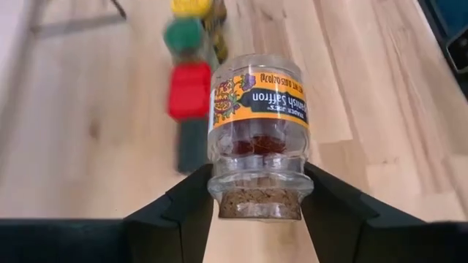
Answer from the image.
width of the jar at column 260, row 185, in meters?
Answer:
0.036 m
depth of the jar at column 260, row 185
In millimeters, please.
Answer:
75 mm
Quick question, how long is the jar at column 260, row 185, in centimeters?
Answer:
5.9 cm
